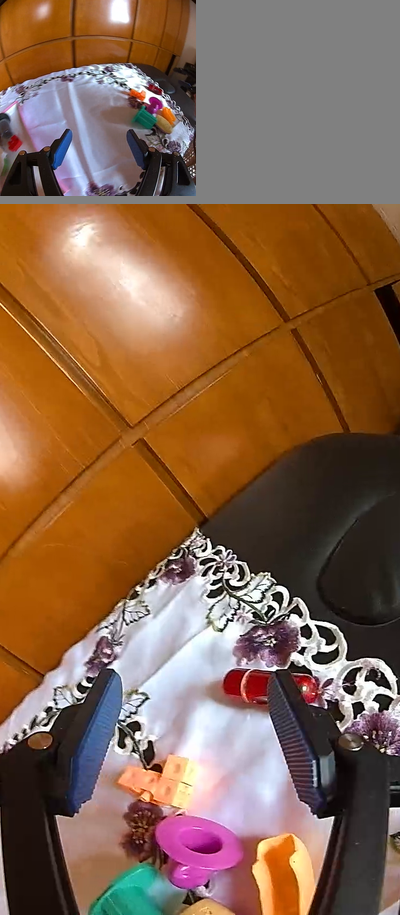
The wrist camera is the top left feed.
Prompt: the spot at pixel 168,95 further from lens than the magenta spool at 155,105
Response: yes

Prompt: How much more depth does the red cylinder at 155,88 have than the spot at pixel 149,99, in cm? No need to be exact.
Response: 7

Prompt: whats closer to the camera the spot at pixel 78,42 or the spot at pixel 165,68
Response: spot at pixel 78,42

Prompt: How far is the yellow disc at 164,124 from me, looking through this camera, in cm? No need to be exact.
Response: 20

Prompt: I'd like the distance from the camera to the spot at pixel 81,97. [cm] No need to be exact.
Response: 29

